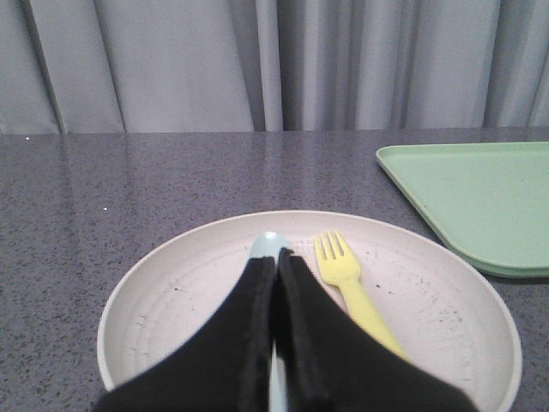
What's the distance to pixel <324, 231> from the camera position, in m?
About 0.309 m from the camera.
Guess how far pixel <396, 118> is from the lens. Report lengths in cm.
The depth is 66.4 cm.
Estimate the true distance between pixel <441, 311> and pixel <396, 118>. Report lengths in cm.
Best guess: 46.9 cm.
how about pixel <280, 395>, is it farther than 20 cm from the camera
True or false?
False.
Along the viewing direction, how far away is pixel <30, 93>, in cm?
Looks like 60.9 cm.
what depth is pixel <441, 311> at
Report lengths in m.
The depth is 0.241 m.
